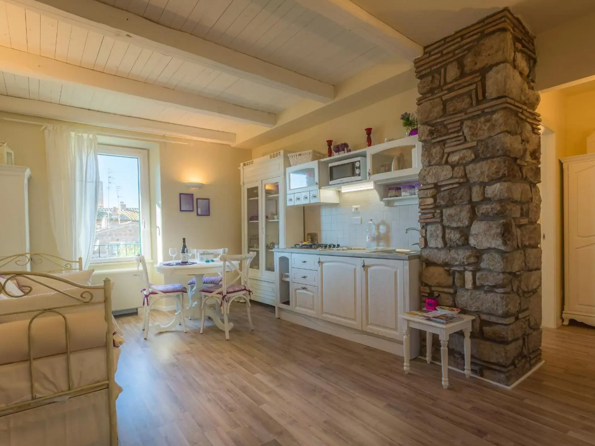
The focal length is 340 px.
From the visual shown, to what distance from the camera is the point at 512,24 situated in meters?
2.39

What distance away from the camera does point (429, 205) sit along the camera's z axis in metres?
2.80

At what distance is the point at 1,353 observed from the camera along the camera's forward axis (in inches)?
56.0

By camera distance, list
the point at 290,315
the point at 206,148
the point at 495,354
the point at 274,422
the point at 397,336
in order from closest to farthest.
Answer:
the point at 274,422, the point at 495,354, the point at 397,336, the point at 290,315, the point at 206,148

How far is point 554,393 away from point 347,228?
2.46 meters

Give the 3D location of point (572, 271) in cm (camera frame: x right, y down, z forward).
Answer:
(302, 53, 371)

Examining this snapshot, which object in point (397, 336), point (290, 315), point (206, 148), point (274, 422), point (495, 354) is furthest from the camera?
point (206, 148)

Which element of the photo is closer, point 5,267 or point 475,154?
point 475,154

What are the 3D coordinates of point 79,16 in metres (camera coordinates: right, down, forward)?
(-1.43, -1.36, 2.22)

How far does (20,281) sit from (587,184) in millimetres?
5425

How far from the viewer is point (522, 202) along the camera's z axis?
2515mm

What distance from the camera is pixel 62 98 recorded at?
387 centimetres

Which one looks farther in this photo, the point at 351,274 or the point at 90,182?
the point at 90,182

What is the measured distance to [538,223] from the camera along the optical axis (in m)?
2.75

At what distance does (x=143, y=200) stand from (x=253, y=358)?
329cm

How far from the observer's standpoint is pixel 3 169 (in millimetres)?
3335

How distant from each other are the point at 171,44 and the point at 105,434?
8.62 feet

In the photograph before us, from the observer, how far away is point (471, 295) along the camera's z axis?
2537 millimetres

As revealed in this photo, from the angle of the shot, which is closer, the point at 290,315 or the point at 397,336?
the point at 397,336

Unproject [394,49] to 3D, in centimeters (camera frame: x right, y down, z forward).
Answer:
(77, -139, 271)

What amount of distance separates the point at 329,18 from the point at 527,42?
60.5 inches

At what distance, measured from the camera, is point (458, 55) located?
2592 mm

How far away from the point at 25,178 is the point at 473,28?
172 inches
